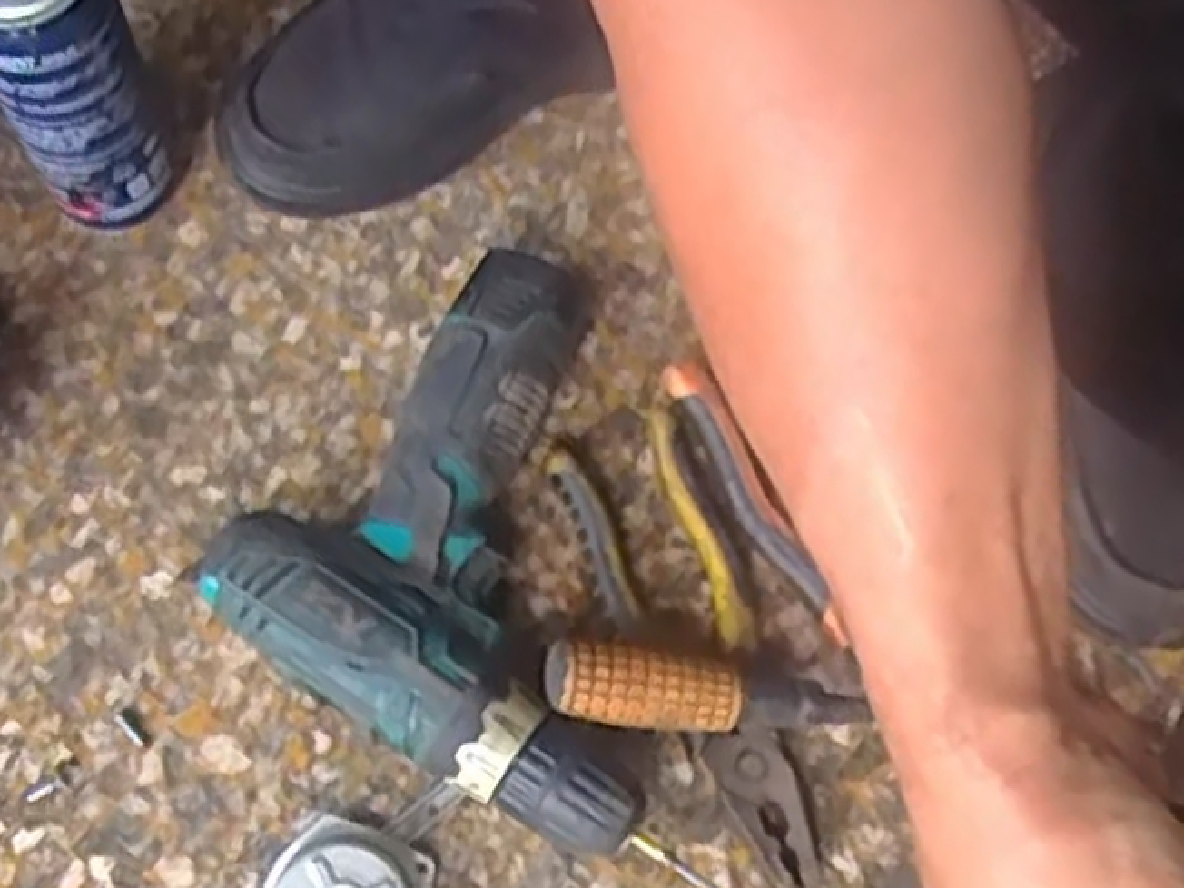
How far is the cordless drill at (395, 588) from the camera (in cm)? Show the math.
Edges: (526, 253), (530, 829)
True size ≈ 23.0 cm
Size in the image = √((530 − 526)² + (829 − 253)²) = 576 px
Focal length ≈ 1320 px
Depth = focal length × true size ÷ size in the image = 1320 × 23.0 ÷ 576 = 52.7 cm
